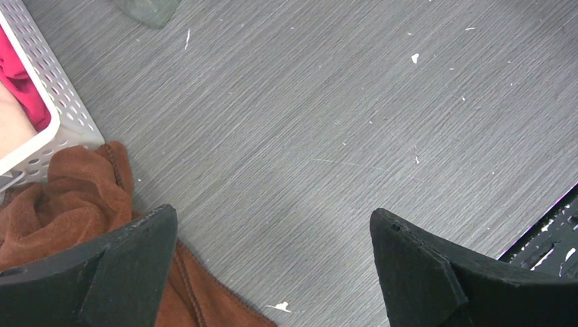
How far back from the lens is the spot at pixel x=121, y=209? Roughly is fine.
approx. 27cm
Estimate depth: the spot at pixel x=65, y=126. Roughly is fine.
approx. 26cm
The spot at pixel x=121, y=209 to the spot at pixel x=332, y=235, how far? Roughly is fine.
approx. 19cm
How much is the distance from the spot at pixel x=65, y=126 to the spot at pixel x=501, y=16? Roughly is fine.
approx. 43cm
Give me the range from the camera to the spot at pixel x=182, y=177. Roughly is fine.
approx. 33cm
